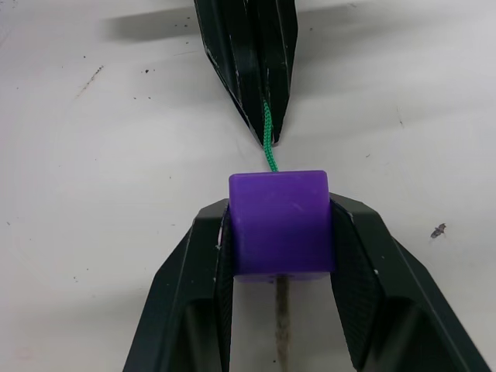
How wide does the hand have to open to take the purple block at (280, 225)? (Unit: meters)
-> 0.026 m
